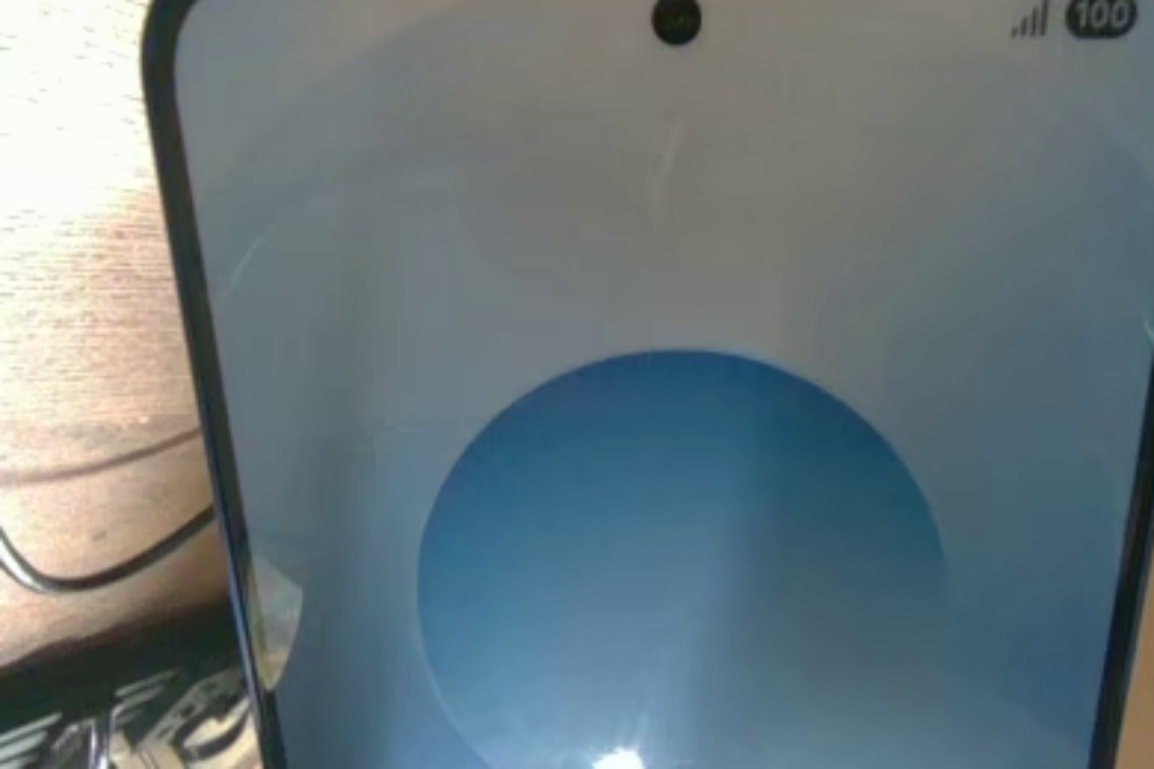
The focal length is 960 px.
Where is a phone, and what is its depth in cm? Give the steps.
Location: (685, 279)
Endpoints: (223, 520), (1152, 520)
Size in the image = 1152 - 223 = 929 px
Real size ≈ 7.7 cm
Distance = focal length × real size / size in the image = 960 × 7.7 / 929 = 8.0 cm
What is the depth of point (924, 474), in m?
0.078
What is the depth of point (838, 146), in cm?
7.0
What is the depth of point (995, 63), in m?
0.067
